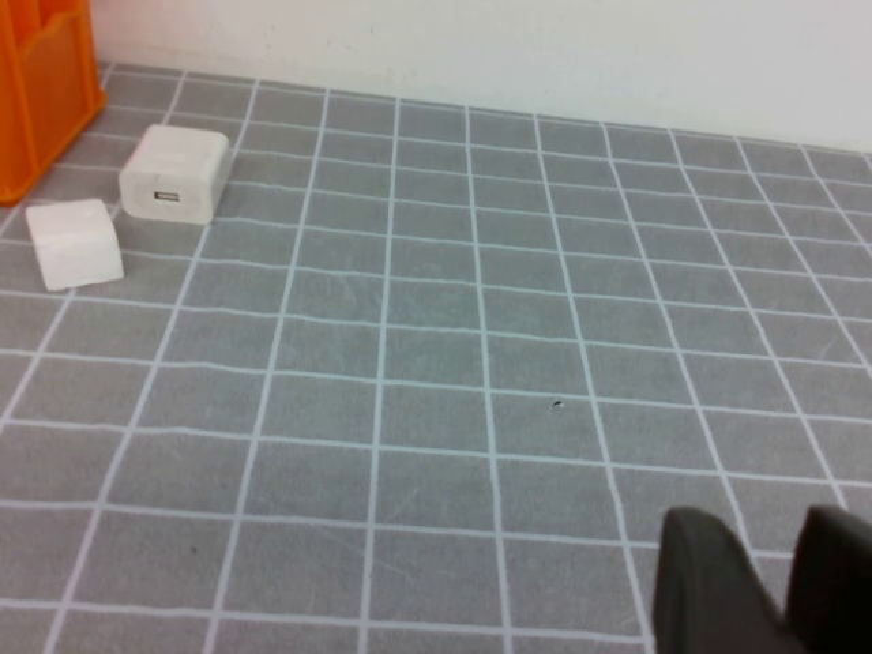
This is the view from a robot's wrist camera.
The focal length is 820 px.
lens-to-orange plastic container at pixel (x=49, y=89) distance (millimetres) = 457
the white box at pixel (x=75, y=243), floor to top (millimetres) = 29
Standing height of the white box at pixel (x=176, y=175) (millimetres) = 31
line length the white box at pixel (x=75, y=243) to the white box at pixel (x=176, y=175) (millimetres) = 70
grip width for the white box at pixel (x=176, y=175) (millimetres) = 55
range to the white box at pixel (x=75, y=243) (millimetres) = 390
